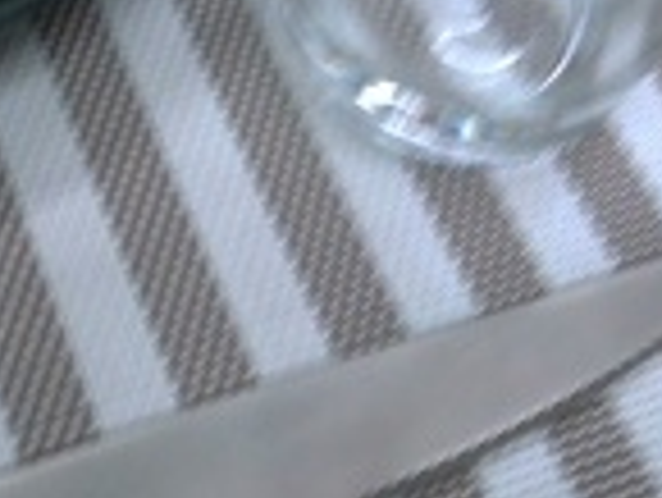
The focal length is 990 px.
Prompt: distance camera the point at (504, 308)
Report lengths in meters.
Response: approximately 0.143 meters

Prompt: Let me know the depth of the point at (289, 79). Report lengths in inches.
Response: approximately 6.2 inches

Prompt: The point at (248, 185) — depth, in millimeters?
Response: approximately 148 millimeters

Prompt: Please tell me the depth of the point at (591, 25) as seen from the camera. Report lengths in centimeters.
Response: approximately 13.0 centimeters

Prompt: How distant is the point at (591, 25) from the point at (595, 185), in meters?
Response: approximately 0.037 meters

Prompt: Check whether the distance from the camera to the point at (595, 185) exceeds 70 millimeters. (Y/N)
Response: Y

